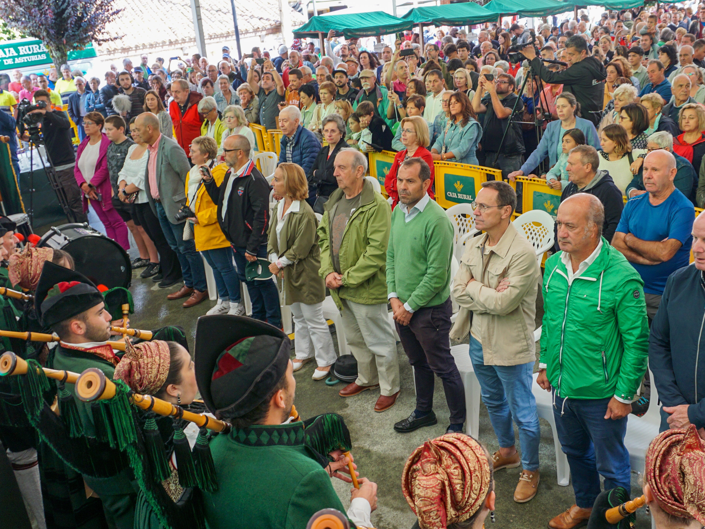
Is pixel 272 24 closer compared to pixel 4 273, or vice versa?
pixel 4 273

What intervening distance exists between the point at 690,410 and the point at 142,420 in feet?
7.44

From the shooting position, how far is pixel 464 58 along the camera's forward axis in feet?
46.4

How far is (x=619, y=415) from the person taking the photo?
3.15 meters

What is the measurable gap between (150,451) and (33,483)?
257 centimetres

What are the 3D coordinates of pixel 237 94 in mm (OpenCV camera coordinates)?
(-1942, -2923, 12014)

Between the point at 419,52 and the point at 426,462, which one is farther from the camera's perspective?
the point at 419,52

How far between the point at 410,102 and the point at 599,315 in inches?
197

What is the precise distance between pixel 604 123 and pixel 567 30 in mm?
16666

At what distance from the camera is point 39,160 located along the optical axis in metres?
12.4

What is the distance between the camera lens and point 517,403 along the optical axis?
4.00 meters

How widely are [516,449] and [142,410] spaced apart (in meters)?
2.81

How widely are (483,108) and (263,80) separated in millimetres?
4416

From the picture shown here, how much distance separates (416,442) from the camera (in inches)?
186

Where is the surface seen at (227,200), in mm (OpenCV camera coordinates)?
(-1071, -559, 6115)

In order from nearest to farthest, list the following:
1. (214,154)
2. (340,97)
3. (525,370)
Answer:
(525,370), (214,154), (340,97)

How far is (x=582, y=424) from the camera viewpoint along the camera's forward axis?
11.2ft

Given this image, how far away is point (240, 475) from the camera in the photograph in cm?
198

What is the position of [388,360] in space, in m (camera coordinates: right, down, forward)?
(0.28, 0.73, 5.22)

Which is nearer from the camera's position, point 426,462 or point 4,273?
point 426,462

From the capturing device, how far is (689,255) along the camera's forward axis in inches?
163

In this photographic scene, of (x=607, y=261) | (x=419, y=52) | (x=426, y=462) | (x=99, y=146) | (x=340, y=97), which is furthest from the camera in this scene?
(x=419, y=52)

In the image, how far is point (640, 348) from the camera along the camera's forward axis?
3.12m
